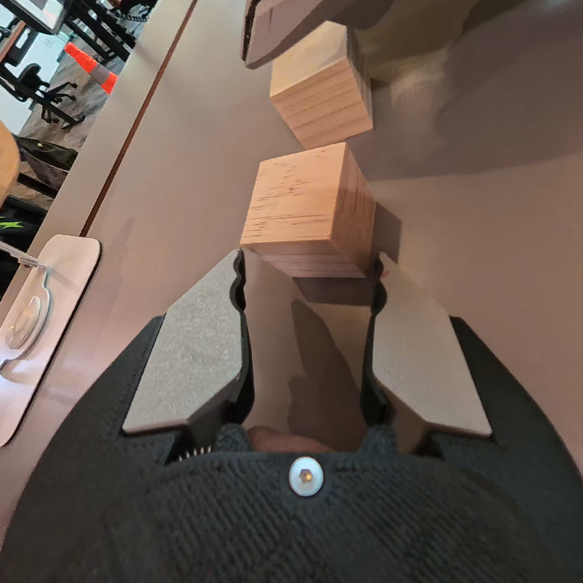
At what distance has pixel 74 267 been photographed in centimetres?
34.9

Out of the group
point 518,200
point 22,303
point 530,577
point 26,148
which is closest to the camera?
point 530,577

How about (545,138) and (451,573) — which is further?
(545,138)

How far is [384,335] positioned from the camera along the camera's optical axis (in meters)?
0.083

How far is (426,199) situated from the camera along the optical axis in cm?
15.1

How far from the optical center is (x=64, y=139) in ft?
11.697

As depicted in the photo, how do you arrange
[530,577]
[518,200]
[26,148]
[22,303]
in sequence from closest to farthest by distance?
[530,577], [518,200], [22,303], [26,148]

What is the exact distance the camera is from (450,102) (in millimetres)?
159

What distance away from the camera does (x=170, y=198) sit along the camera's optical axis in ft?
0.966

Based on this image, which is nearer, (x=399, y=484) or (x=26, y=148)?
(x=399, y=484)

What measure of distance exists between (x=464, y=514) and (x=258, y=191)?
0.143 m

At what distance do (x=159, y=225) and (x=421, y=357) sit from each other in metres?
0.282

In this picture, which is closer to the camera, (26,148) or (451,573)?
(451,573)

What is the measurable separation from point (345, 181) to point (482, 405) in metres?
0.101

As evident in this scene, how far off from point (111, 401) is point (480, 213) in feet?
0.535

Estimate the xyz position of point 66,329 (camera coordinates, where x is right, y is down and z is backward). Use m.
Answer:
(-0.235, 0.038, -0.321)

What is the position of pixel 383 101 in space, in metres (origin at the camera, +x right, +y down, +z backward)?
(0.064, -0.132, -0.186)

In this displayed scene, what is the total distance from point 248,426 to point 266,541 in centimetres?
13.2

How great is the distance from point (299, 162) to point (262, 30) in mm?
59

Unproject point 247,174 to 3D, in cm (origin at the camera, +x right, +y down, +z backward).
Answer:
(-3.6, -10.1, -24.1)

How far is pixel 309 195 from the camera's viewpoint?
0.424 ft

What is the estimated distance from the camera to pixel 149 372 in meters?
0.076

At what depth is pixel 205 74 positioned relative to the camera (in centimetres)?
34.2
